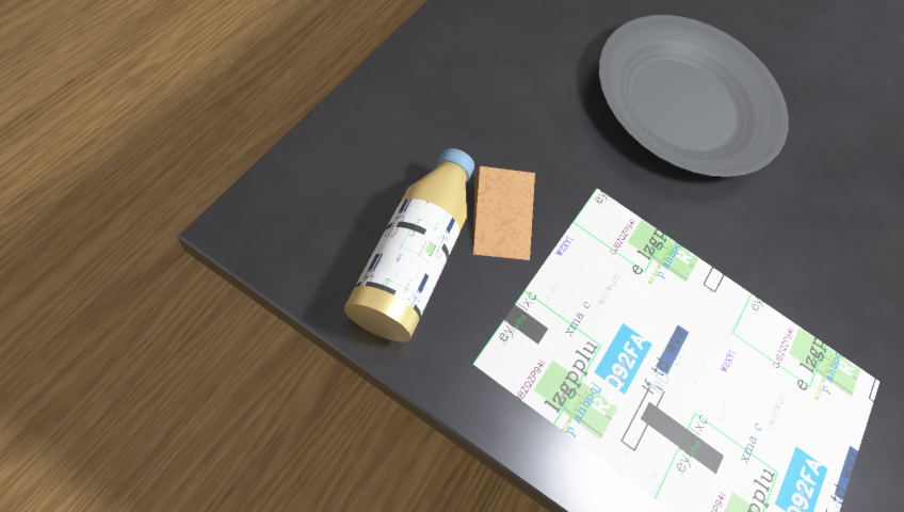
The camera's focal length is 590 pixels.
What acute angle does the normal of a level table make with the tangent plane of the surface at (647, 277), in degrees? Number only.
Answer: 90
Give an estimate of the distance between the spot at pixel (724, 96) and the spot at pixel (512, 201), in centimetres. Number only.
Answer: 29.1
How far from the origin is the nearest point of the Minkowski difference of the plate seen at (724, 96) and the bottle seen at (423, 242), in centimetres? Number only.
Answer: 15.8
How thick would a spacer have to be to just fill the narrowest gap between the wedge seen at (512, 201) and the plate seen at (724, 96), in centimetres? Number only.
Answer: 10.9
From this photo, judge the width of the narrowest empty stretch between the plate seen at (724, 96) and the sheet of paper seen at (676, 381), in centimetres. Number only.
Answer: 5.7
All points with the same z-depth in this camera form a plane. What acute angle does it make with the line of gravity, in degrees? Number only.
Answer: 63
